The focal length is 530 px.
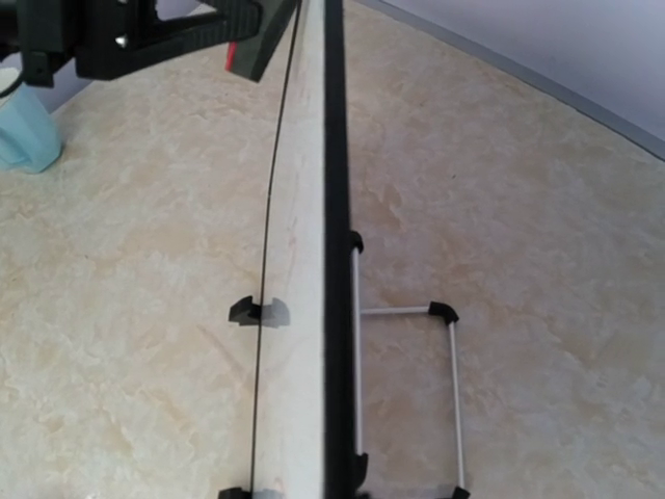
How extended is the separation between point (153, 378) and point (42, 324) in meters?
0.14

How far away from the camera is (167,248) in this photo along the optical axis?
1.627ft

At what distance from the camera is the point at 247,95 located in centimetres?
58.6

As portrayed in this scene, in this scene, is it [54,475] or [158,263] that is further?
[158,263]

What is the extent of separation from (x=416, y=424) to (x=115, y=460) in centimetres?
24.3

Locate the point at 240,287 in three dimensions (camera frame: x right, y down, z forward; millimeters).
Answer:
(-76, 33, 460)

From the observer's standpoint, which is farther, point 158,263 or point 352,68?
point 352,68

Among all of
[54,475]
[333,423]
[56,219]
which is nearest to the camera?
[333,423]

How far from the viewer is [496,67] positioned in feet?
1.79

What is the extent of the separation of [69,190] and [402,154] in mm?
373

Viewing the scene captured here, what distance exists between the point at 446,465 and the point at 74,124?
1.902 feet

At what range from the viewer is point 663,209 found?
42.1cm

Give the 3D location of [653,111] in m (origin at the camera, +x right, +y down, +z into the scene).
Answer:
(0.316, -0.134, 0.457)

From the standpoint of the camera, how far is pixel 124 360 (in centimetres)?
44.4

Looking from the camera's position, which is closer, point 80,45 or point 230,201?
point 80,45

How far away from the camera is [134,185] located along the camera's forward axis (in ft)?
1.80

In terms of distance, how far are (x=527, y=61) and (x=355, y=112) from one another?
20.2cm

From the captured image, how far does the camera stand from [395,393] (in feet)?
1.27

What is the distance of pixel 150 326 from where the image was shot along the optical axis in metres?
0.46

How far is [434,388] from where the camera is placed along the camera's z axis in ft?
1.26

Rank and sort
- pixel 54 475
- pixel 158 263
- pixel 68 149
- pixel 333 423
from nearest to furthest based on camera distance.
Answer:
pixel 333 423 < pixel 54 475 < pixel 158 263 < pixel 68 149

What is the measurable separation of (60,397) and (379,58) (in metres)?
0.48

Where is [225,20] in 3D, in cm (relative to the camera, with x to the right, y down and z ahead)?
(-4.8, -10.8, 23.6)
